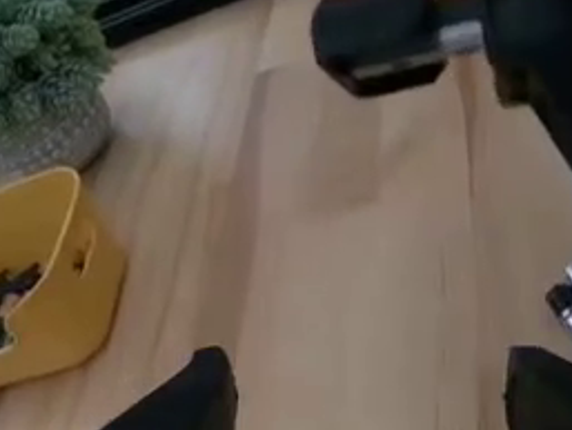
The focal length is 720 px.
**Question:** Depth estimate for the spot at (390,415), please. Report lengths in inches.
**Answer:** Maybe 11 in.

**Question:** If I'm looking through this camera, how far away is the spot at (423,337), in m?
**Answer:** 0.29 m.

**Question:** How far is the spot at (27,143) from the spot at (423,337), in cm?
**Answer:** roughly 30 cm

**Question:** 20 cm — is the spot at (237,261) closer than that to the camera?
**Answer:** no

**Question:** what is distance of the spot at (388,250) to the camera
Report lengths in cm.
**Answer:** Looks like 33 cm.

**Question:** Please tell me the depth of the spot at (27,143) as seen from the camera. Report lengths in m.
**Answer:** Roughly 0.47 m.

